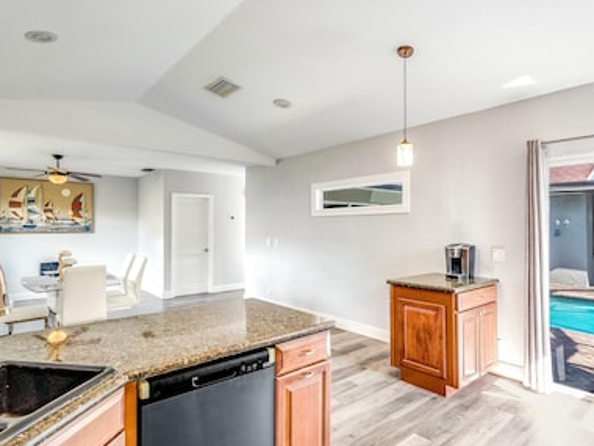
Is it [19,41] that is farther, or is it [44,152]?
[44,152]

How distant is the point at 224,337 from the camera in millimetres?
1719

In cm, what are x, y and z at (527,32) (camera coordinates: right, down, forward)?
(151, -124, 262)

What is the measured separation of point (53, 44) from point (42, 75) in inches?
28.9

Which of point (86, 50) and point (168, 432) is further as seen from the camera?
point (86, 50)

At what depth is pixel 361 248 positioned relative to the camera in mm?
4846

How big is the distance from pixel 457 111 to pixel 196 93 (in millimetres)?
2655

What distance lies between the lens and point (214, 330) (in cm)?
182

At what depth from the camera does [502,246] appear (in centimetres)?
355

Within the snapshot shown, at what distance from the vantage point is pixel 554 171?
3.41 meters

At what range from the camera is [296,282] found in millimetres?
5794

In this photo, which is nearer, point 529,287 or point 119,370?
point 119,370

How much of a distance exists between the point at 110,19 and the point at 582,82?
3474 millimetres

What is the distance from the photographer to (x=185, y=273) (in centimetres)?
741

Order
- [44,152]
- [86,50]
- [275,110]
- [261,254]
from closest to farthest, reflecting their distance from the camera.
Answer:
[86,50]
[275,110]
[44,152]
[261,254]

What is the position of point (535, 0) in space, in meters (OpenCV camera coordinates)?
(1.39, -1.29, 2.34)

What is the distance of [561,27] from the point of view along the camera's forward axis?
253 centimetres

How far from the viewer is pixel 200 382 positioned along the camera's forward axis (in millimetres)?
1491

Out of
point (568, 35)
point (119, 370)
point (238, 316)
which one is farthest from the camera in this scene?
point (568, 35)

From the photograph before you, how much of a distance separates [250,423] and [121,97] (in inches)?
160

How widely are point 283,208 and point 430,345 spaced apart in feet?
11.2

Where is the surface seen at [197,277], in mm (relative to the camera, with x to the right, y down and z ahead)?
(-1932, 1080, 7577)

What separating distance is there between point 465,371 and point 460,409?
1.02ft
